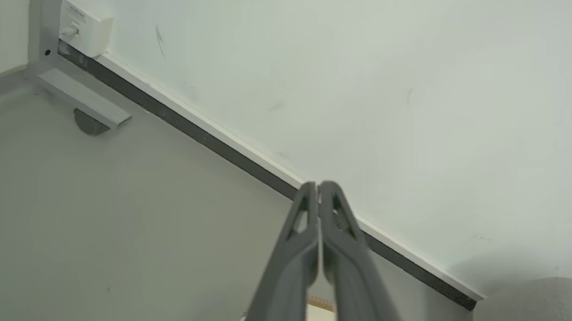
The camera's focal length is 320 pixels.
Of the two, pixel (106, 95) and pixel (479, 80), the farther is pixel (106, 95).
A string stretched from pixel (142, 125) to pixel (106, 95) would measure 9.0 cm.
In this image, the depth of pixel (225, 307) is roughly 51.6 cm.
Pixel (75, 184) has a depth from the camera of 52.2 cm.
Pixel (142, 125) is at a depth of 65.9 cm.
The camera depth at pixel (436, 255) is 74.9 cm.
Pixel (0, 202) sits 45.6 cm from the camera.
